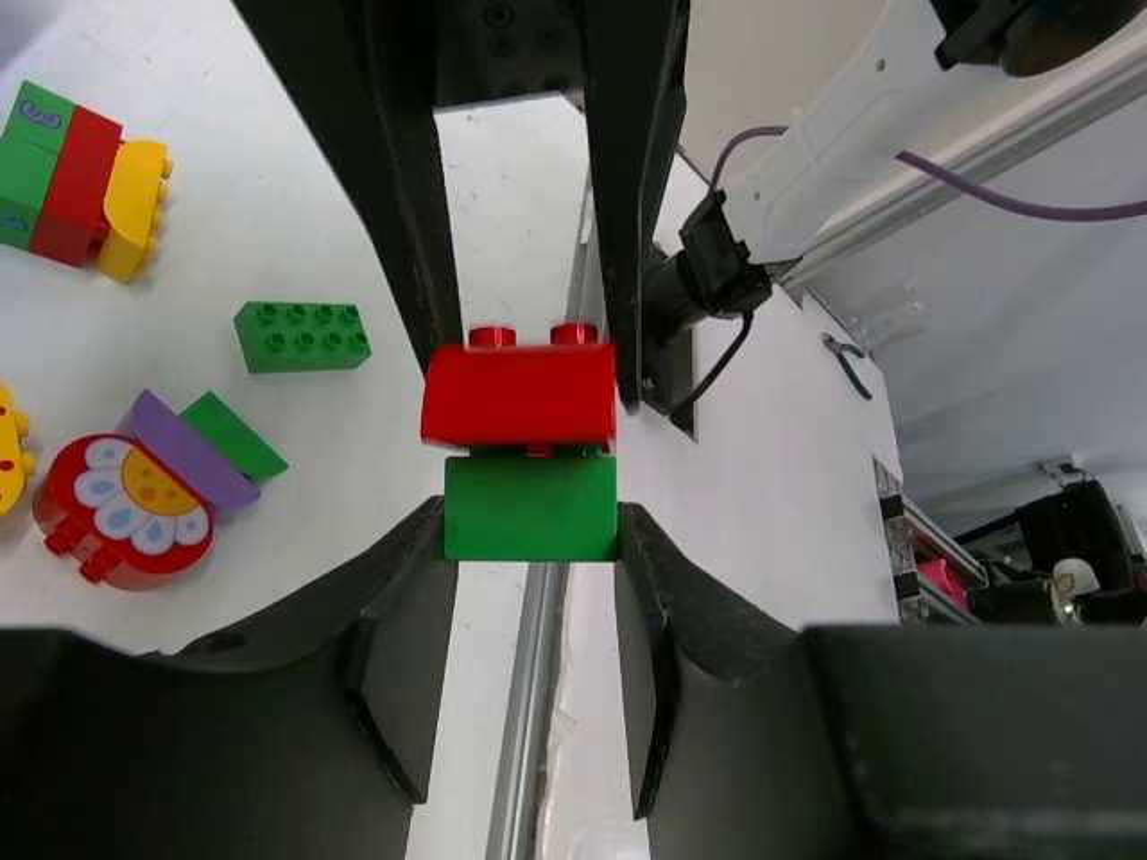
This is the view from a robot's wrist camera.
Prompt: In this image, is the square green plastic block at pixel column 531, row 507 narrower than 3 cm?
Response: Yes.

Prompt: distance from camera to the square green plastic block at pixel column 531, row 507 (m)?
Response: 0.128 m.

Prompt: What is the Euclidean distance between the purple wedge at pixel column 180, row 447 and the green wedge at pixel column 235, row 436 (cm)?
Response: 2.4 cm.

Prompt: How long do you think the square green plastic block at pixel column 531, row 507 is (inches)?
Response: 1.2 in.

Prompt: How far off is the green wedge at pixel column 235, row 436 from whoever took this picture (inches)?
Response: 12.1 in.

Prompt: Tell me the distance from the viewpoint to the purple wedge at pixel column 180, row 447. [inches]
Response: 11.4 in.

